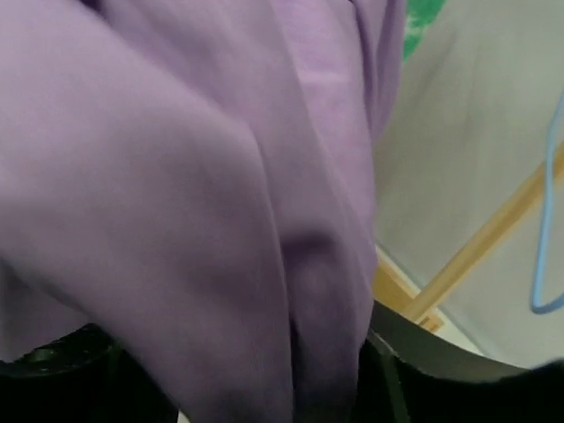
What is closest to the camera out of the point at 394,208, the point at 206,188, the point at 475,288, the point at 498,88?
the point at 206,188

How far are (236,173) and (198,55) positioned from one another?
0.064 feet

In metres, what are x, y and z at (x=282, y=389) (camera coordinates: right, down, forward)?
(0.000, 0.031, 0.076)

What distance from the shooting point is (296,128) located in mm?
72

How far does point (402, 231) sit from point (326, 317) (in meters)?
0.683

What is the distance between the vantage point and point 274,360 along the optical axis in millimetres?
74

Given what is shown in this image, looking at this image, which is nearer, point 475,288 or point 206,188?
point 206,188

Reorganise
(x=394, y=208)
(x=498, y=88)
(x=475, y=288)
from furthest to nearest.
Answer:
(x=394, y=208), (x=475, y=288), (x=498, y=88)

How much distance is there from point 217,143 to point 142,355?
36mm

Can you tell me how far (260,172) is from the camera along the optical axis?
0.220 ft

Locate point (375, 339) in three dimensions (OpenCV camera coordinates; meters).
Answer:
(0.018, 0.025, 0.086)

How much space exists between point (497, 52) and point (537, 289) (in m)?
0.319

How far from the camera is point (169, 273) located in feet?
0.218

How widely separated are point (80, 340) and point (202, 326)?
30 mm

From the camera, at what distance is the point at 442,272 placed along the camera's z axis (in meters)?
0.403

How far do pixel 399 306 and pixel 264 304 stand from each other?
57.6 cm

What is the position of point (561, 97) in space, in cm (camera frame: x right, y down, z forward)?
(33.3, -13.6, 52.3)

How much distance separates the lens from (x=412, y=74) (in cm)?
65.3

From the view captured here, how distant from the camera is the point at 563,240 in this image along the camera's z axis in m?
0.559

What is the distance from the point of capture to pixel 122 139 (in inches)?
2.44

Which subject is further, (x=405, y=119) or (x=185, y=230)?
(x=405, y=119)

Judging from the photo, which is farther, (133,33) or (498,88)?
(498,88)

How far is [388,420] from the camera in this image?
0.074 meters
